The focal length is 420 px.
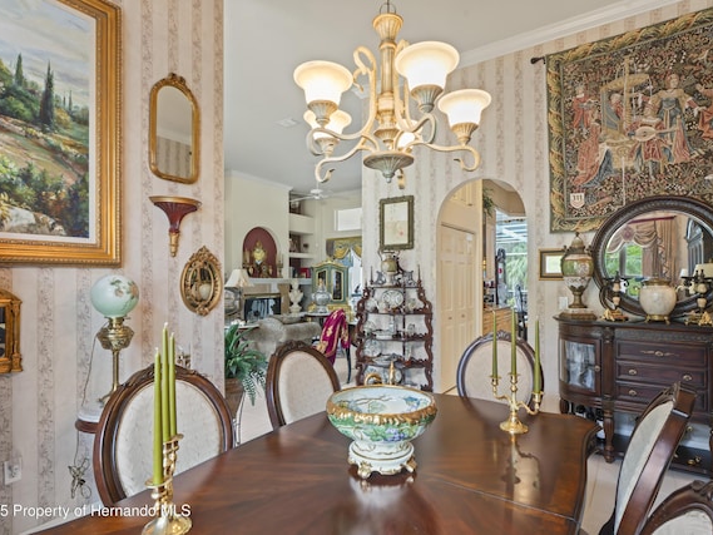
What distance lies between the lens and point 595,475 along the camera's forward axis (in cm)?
273

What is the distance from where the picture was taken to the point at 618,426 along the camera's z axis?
334 centimetres

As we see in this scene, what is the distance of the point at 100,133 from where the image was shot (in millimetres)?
2293

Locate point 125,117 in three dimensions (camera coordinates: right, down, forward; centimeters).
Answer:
(-129, -85, 241)

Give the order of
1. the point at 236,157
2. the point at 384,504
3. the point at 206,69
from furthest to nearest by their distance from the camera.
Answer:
the point at 236,157, the point at 206,69, the point at 384,504

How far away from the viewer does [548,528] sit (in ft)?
3.28

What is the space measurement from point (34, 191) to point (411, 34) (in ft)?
10.00

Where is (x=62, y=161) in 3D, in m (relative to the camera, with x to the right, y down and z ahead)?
(-1.47, -0.53, 2.15)

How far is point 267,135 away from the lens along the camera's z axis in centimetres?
626

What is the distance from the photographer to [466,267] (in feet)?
17.3

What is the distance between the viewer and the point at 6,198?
1969 millimetres

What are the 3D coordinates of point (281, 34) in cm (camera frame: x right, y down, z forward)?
(-64, -200, 365)

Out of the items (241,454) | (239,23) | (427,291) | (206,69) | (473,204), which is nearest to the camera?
(241,454)

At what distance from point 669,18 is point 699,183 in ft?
4.23

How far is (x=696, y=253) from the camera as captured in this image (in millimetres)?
2964

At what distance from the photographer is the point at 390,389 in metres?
1.61

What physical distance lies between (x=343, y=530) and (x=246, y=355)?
2.25 metres

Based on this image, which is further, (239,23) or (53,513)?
(239,23)

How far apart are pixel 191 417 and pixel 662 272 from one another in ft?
10.8

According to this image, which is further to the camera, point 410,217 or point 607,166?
point 410,217

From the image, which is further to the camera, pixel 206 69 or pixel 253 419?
pixel 253 419

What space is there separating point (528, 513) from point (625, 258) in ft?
9.11

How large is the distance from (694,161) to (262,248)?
772cm
